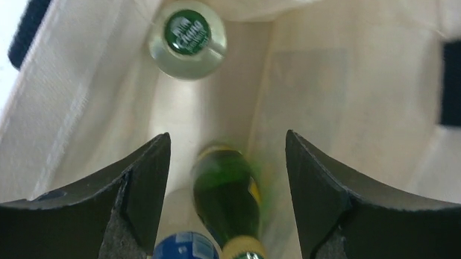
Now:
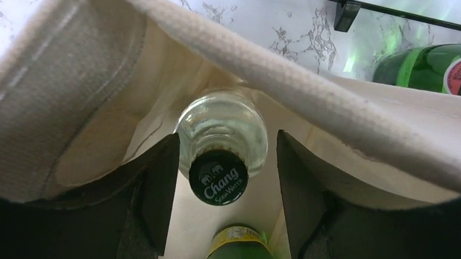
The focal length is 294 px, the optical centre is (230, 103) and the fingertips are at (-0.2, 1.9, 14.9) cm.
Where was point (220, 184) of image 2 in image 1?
[188, 34]
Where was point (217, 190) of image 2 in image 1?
[187, 40]
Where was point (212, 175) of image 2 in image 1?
[181, 27]
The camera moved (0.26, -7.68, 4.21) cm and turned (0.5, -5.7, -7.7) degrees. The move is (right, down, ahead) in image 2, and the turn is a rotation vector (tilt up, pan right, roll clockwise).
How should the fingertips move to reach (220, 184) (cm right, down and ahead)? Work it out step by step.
Same point in image 1: (188, 34)
Lens distortion: small
With the camera's turn undone = (188, 34) rotated by (-0.5, 5.7, 7.7) degrees = (227, 34)
Disparity in y = 34 - 184 = -150 px
Pixels from centre = 34 - 103 = -69 px
Depth = (focal length * move down - pixels from centre * move ahead) / disparity = (294 * (-7.68) - (-69) * 4.21) / (-150) = (-2257.92 - (-290.49)) / (-150) = -1967.43 / (-150) = 13.1 cm
Right of the camera = (x - centre x) * depth / focal length = (220 - 230) * 13.1 / 294 = -0.4 cm
Down from the camera = (y - centre y) * depth / focal length = (184 - 103) * 13.1 / 294 = 3.6 cm
From the fingertips = (right, down, depth) - fingertips = (-0.4, 3.6, 13.1) - (-0.2, 1.9, 14.9) = (-0.2, 1.7, -1.8) cm
Would the fingertips close on that exact spot? maybe
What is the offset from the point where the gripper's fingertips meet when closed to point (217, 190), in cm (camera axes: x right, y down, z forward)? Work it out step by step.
Same point in image 1: (187, 40)
Lens distortion: small
With the camera's turn undone = (187, 40) rotated by (-0.5, 5.7, 7.7) degrees = (225, 40)
Disparity in y = 40 - 190 = -150 px
Pixels from centre = 40 - 103 = -63 px
Depth = (focal length * move down - pixels from centre * move ahead) / disparity = (294 * (-7.68) - (-63) * 4.21) / (-150) = (-2257.92 - (-265.23)) / (-150) = -1992.69 / (-150) = 13.3 cm
Right of the camera = (x - centre x) * depth / focal length = (217 - 230) * 13.3 / 294 = -0.6 cm
Down from the camera = (y - centre y) * depth / focal length = (190 - 103) * 13.3 / 294 = 3.9 cm
From the fingertips = (right, down, depth) - fingertips = (-0.6, 3.9, 13.3) - (-0.2, 1.9, 14.9) = (-0.4, 2.0, -1.6) cm
Would the fingertips close on that exact spot? maybe
